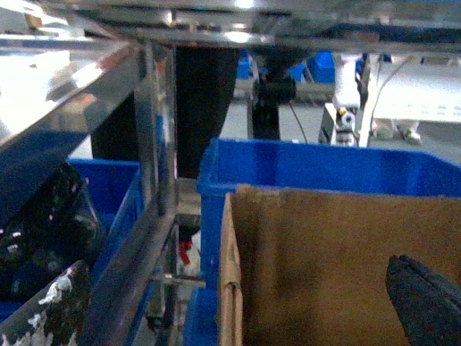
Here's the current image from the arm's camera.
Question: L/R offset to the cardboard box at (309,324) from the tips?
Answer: 10.8 centimeters right

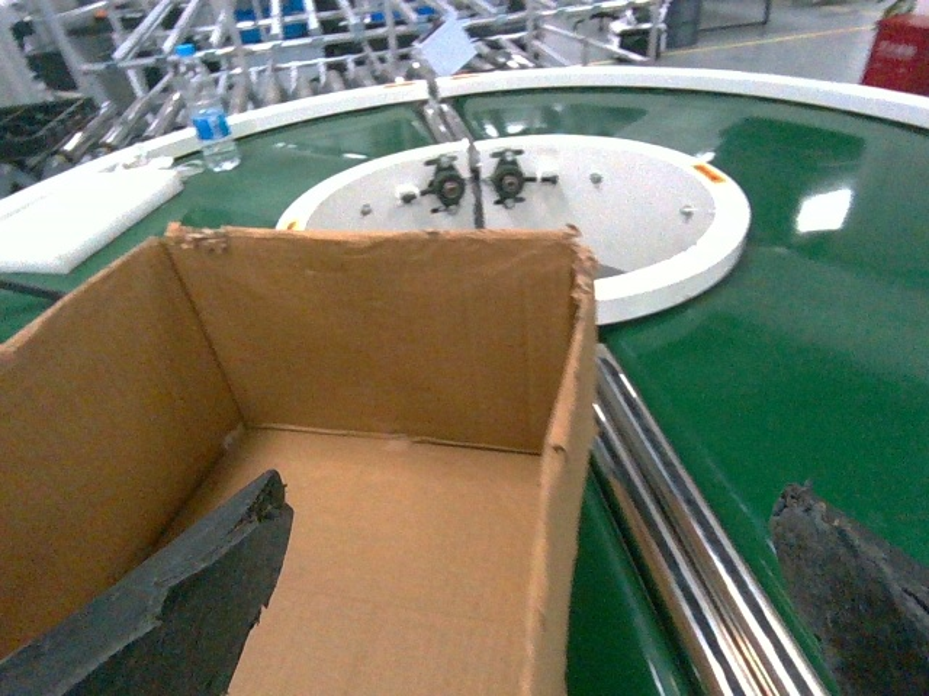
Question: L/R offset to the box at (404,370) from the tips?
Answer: 6.7 centimeters left

